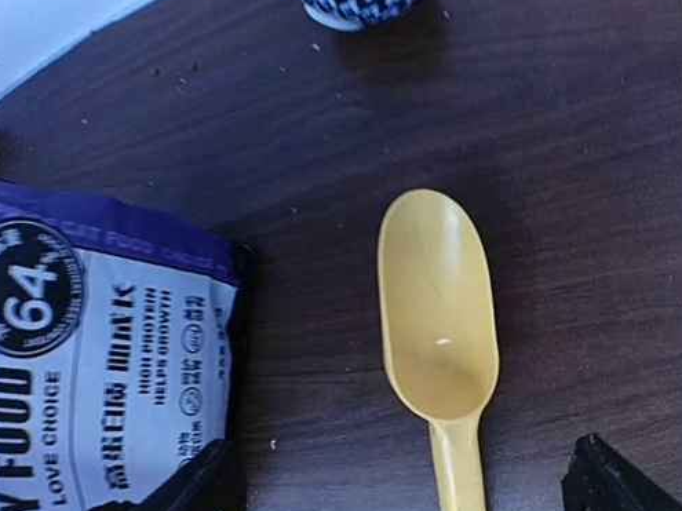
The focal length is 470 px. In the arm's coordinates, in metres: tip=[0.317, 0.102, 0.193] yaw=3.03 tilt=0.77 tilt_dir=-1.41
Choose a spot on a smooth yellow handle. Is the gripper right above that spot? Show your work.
Smooth yellow handle: pixel (455, 455)
Where the gripper would land: (475, 408)
Gap right in the image ≈ -0.011 m
Gap up in the image ≈ -0.024 m
Image right, in the arm's axes = (cos(yaw), sin(yaw)) = (cos(3.03), sin(3.03)) = (-0.994, 0.111)
Image up, in the arm's axes = (-sin(yaw), cos(yaw)) = (-0.111, -0.994)
Move = gap right * image right + gap up * image up = -0.011 * (-0.994, 0.111) + (-0.024) * (-0.111, -0.994) = (0.014, 0.023) m
New position = tip + move = (0.317, 0.102) + (0.014, 0.023) = (0.331, 0.125) m
Length of the move = sqrt(0.014^2 + 0.023^2) = 0.027 m
Lined up (within 0.02 m)? 0.027 >= 0.02, so no
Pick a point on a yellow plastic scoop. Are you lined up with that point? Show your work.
Yellow plastic scoop: pixel (434, 281)
Where the gripper would land: (475, 408)
Gap right in the image ≈ -0.019 m
Gap up in the image ≈ 0.067 m
Image right, in the arm's axes = (cos(yaw), sin(yaw)) = (cos(3.03), sin(3.03)) = (-0.994, 0.111)
Image up, in the arm's axes = (-sin(yaw), cos(yaw)) = (-0.111, -0.994)
Move = gap right * image right + gap up * image up = -0.019 * (-0.994, 0.111) + 0.067 * (-0.111, -0.994) = (0.011, -0.069) m
New position = tip + move = (0.317, 0.102) + (0.011, -0.069) = (0.328, 0.033) m
Length of the move = sqrt(0.011^2 + (-0.069)^2) = 0.070 m
Lined up (within 0.02 m)? 0.070 >= 0.02, so no
